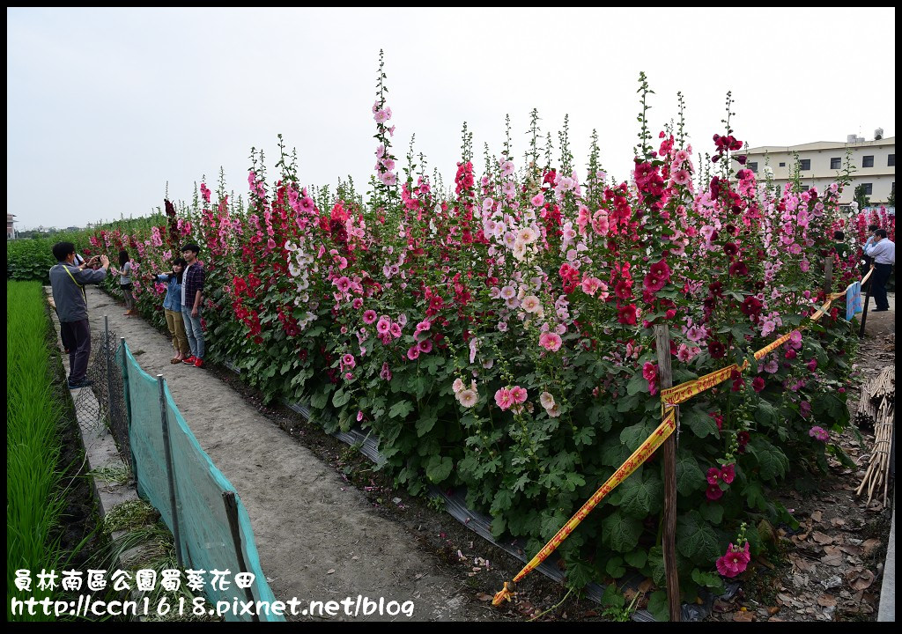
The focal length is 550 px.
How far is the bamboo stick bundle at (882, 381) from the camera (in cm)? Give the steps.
Edge pixels: (893, 364), (879, 403)
Actual size ≈ 36.3 cm
Size in pixels = √((893 - 879)² + (403 - 364)²) = 41 px
Distance from the camera = focal length · actual size / size in pixels = 550 · 36.3 / 41 = 487.0 cm
